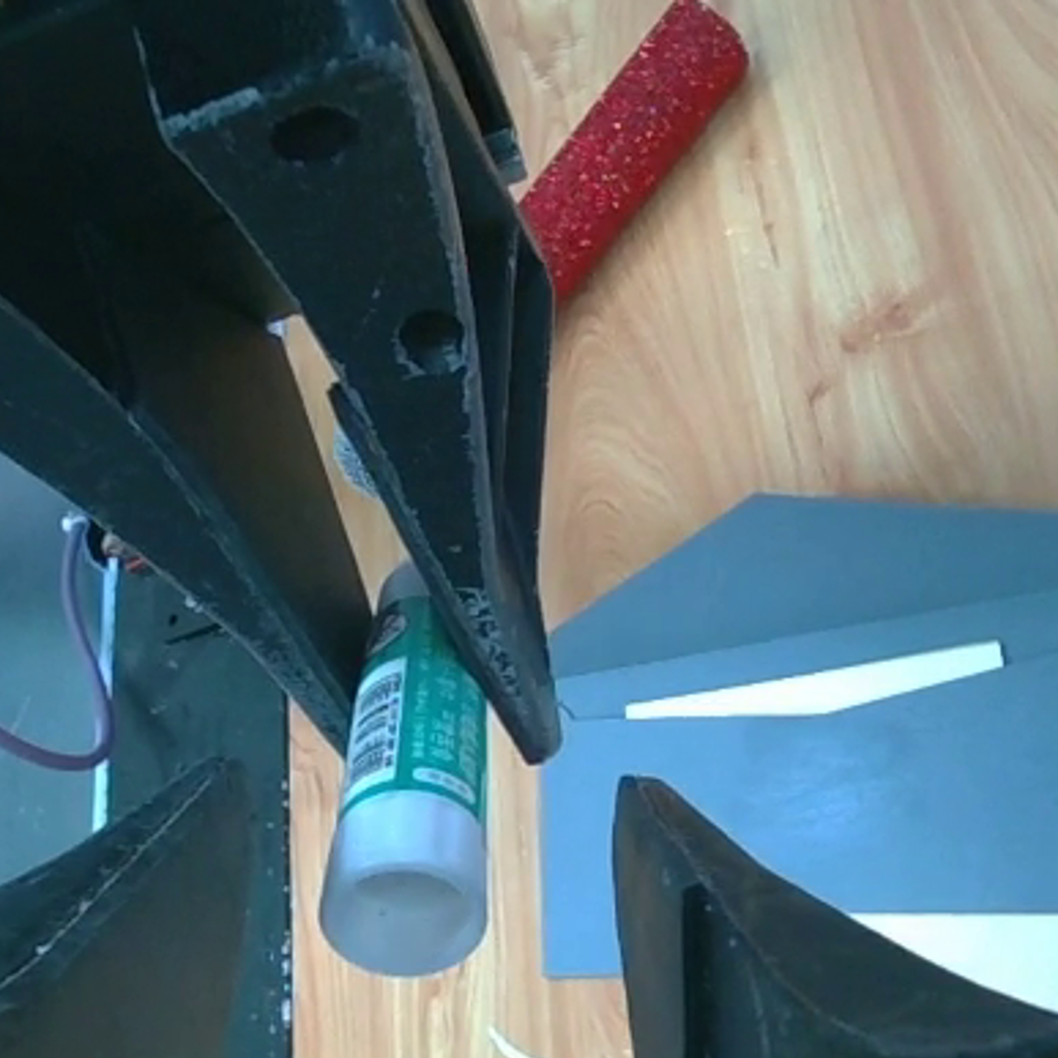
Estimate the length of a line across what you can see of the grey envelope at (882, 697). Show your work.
True size ~ 12.9 cm
Edge pixels: (871, 505), (895, 912)
Size in pixels = sqrt((895 - 871)**2 + (912 - 505)**2) = 408 px
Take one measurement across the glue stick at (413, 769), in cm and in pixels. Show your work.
True size ~ 1.8 cm
Edge pixels: (345, 769), (485, 769)
Size in pixels = 485 - 345 = 140 px
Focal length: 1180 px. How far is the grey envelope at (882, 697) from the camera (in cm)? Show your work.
Distance = focal length * true size / size in pixels = 1180 * 12.9 / 408 = 37.3 cm
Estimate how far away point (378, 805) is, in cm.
14.1
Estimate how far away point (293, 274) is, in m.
0.117
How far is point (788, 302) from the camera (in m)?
0.437
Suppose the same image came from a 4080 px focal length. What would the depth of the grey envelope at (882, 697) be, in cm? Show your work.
Distance = focal length * true size / size in pixels = 4080 * 12.9 / 408 = 129.0 cm
